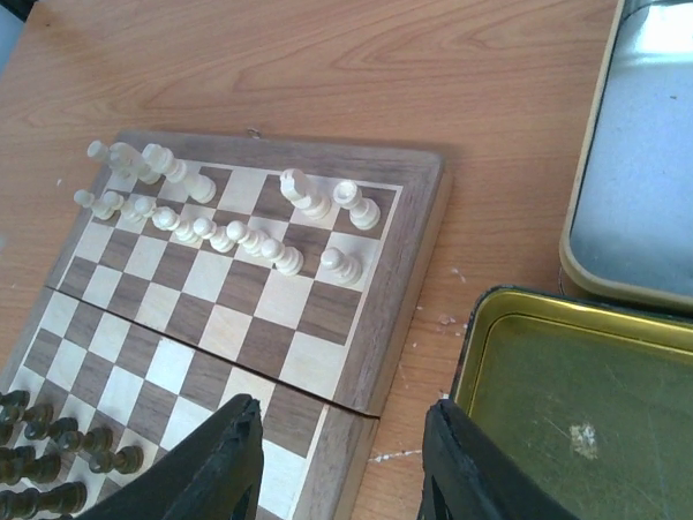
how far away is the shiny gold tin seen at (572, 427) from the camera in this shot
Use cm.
19.8 cm.

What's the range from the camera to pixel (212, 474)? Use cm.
6.3 cm.

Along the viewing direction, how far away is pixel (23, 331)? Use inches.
13.4 in.

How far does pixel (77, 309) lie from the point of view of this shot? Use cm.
32.4 cm.

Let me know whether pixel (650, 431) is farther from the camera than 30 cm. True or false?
False.

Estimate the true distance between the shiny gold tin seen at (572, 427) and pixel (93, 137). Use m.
0.466 m.

